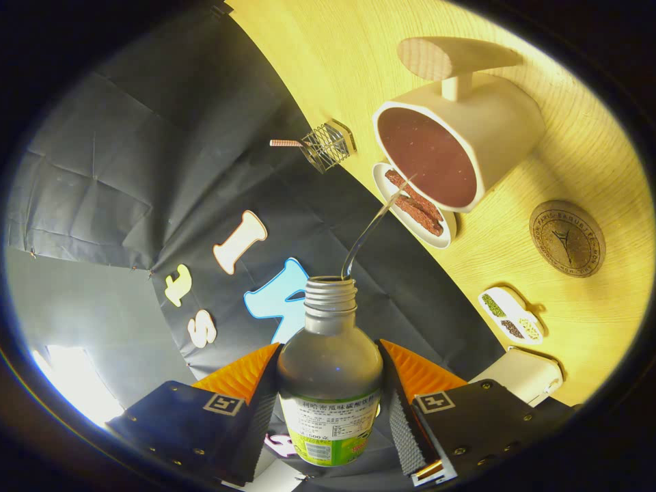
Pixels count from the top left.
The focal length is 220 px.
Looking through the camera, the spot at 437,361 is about 50 centimetres away.
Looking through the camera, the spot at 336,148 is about 39 centimetres away.
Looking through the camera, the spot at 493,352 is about 44 centimetres away.
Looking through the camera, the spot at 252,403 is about 7 centimetres away.
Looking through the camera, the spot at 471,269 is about 34 centimetres away.
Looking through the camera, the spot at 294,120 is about 73 centimetres away.
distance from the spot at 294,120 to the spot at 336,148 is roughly 50 centimetres
